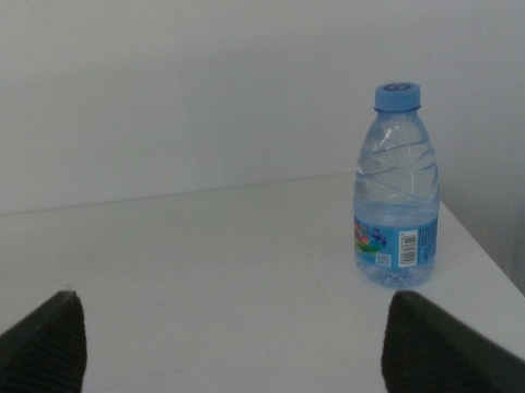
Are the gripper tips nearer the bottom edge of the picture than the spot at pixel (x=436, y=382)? no
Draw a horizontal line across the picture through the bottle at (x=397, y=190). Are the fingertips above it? no
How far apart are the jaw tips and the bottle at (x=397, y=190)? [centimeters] 29.6 cm
